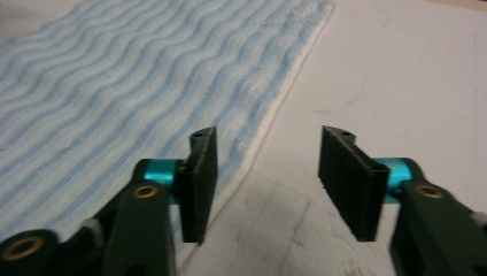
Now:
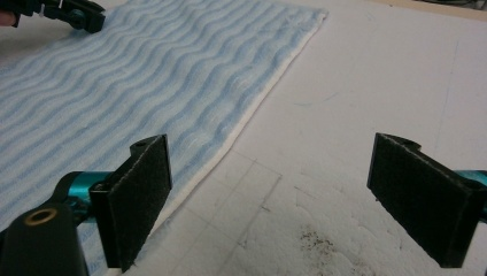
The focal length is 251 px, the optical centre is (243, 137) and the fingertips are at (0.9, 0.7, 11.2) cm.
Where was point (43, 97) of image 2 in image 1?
[9, 108]
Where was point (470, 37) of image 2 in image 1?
[486, 31]
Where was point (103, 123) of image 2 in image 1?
[90, 141]
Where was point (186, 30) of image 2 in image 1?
[178, 24]
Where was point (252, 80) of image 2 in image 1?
[263, 83]
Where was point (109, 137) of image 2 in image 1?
[99, 159]
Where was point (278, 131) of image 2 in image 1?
[301, 145]
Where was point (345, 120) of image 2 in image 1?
[371, 128]
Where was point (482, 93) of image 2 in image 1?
out of view
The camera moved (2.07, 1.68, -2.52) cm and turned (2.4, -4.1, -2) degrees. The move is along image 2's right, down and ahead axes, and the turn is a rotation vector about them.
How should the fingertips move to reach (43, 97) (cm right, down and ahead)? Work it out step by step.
Match in image 1: (9, 108)
Lens distortion: small
Without the rotation = (9, 108) rotated by (-2.4, 4.1, 2) degrees = (42, 113)
Disparity in y = 113 - 97 = 16 px
Pixels from centre = 113 - 137 = -24 px
Depth = (focal length × move down - pixels from centre × move ahead) / disparity = (251 × 1.68 - (-24) × (-2.52)) / 16 = (421.68 - 60.48) / 16 = 361.2 / 16 = 22.6 cm
Right of the camera ≈ -18.3 cm
Down from the camera ≈ -3.7 cm
Offset = (right, down, depth) - fingertips = (-18.3, -3.7, 22.6) - (0.9, 0.7, 11.2) = (-19.2, -4.4, 11.4) cm
Between the fingers? no
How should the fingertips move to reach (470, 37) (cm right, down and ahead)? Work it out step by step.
Match in image 1: (486, 31)
Lens distortion: small
Without the rotation = (486, 31) rotated by (-2.4, 4.1, 2) degrees = (523, 45)
Disparity in x = 523 - 470 = 53 px
Pixels from centre = 523 - 243 = 280 px
Depth = (focal length × move right - pixels from centre × move ahead) / disparity = (251 × 2.07 - 280 × (-2.52)) / 53 = (519.57 - (-705.6)) / 53 = 1225.17 / 53 = 23.1 cm
Right of the camera ≈ 21.1 cm
Down from the camera ≈ -9.4 cm
Offset = (right, down, depth) - fingertips = (21.1, -9.4, 23.1) - (0.9, 0.7, 11.2) = (20.2, -10.1, 11.9) cm
Between the fingers? no
